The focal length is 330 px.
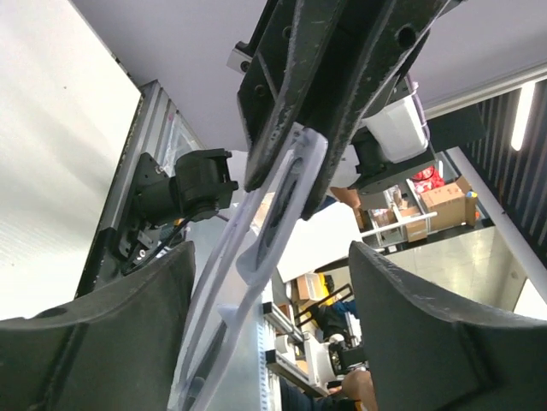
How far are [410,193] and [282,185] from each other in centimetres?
447.8

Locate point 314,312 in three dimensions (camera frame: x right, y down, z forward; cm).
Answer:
(34.7, 96.6, 308.1)

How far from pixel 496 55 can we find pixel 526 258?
4.26m

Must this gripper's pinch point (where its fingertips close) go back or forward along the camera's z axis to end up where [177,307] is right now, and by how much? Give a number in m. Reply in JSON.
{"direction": "back", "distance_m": 0.026}

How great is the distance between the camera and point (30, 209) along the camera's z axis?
0.33 meters

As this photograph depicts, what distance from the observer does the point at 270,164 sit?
0.11m

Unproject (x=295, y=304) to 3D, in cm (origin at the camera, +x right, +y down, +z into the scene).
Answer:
(24.7, 126.3, 439.1)

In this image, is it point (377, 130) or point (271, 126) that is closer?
point (271, 126)

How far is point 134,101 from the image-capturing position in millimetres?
579

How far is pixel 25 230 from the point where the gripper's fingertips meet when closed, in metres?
0.29

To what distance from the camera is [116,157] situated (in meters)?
0.49

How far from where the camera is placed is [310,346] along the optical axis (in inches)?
40.46

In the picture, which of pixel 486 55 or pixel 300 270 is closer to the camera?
pixel 486 55

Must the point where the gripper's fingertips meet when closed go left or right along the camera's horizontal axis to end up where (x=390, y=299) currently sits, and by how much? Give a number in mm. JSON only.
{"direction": "right", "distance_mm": 36}

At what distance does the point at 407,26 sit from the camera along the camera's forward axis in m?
0.12

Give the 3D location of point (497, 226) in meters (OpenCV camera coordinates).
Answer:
(2.783, 0.230, 4.176)

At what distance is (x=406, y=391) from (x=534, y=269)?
16.137ft

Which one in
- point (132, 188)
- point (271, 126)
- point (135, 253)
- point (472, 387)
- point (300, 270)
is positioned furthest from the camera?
point (300, 270)

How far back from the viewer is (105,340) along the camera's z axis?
0.07 metres

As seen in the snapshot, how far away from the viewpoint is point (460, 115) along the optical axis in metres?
0.86

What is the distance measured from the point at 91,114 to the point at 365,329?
1.560 ft

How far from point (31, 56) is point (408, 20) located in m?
0.44

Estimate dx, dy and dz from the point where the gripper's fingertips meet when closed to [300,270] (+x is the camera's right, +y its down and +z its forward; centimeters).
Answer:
(31.1, 78.4, 418.5)

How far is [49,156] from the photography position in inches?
14.66

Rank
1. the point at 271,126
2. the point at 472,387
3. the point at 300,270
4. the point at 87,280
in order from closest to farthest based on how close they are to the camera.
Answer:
1. the point at 472,387
2. the point at 271,126
3. the point at 87,280
4. the point at 300,270

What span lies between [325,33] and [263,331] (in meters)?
0.79

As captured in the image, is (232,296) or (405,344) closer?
(405,344)
